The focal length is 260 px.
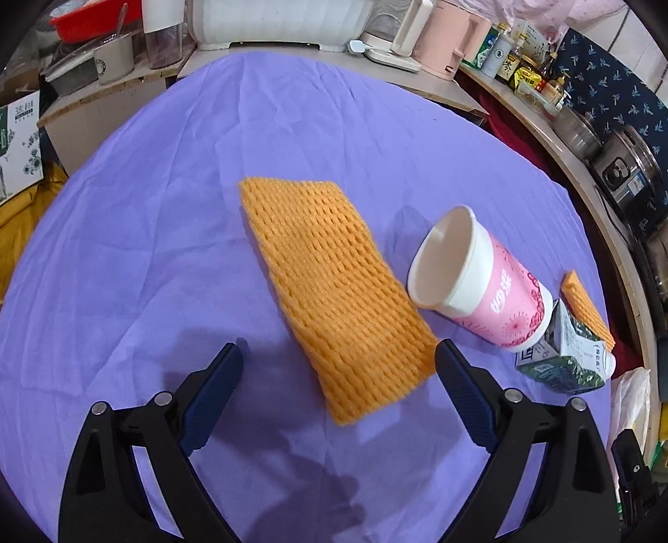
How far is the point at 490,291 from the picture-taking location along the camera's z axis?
108 millimetres

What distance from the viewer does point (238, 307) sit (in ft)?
0.406

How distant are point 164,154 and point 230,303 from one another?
137 mm

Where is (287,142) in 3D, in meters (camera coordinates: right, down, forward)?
(-0.038, -0.103, 0.189)

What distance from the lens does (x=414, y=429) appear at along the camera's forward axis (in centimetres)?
11.5

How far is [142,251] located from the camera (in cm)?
12.3

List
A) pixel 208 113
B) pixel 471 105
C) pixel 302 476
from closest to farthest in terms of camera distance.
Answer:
pixel 302 476
pixel 208 113
pixel 471 105

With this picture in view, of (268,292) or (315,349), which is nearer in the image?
(315,349)

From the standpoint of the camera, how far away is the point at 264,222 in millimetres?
127

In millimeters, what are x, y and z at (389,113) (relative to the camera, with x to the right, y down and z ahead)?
(63, -179, 254)

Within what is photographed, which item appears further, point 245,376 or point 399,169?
point 399,169

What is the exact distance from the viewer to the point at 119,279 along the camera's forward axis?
0.112 meters

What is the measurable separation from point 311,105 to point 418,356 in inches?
9.64

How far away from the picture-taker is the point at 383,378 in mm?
109

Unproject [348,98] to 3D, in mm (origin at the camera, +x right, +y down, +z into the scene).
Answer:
(16, -196, 250)

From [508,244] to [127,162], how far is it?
0.340 m

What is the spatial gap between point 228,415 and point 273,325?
5.0cm

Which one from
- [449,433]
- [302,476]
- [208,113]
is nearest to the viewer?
[302,476]

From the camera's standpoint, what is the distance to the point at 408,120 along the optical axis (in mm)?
259

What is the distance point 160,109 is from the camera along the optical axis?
18.1cm

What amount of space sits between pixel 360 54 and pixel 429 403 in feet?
2.185

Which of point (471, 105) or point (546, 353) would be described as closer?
point (546, 353)
